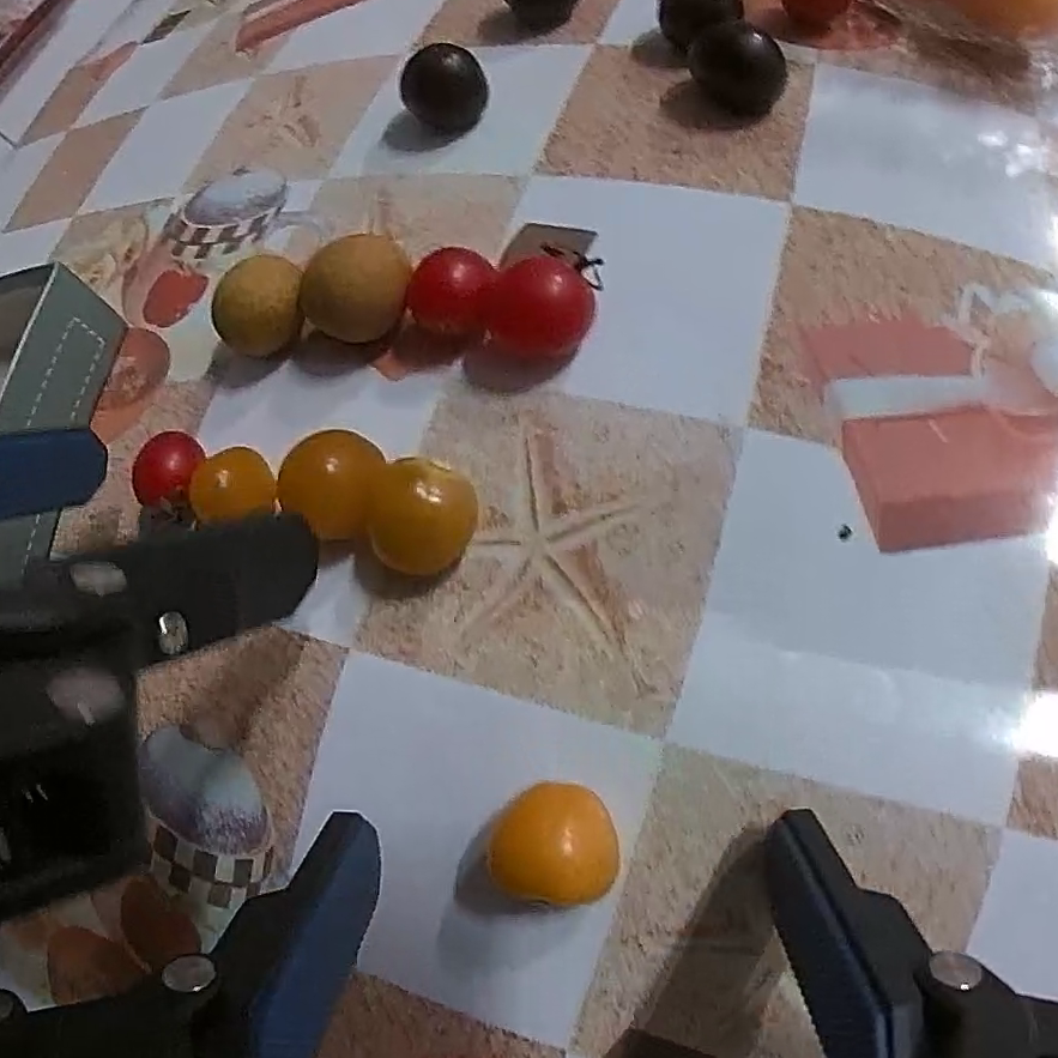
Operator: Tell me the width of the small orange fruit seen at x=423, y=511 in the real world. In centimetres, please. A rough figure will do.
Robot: about 2 centimetres
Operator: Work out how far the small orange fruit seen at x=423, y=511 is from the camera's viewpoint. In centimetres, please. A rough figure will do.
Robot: about 13 centimetres
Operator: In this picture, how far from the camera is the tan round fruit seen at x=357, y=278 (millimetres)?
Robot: about 142 millimetres
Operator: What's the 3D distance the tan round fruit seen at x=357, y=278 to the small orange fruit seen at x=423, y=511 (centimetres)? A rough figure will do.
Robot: about 6 centimetres
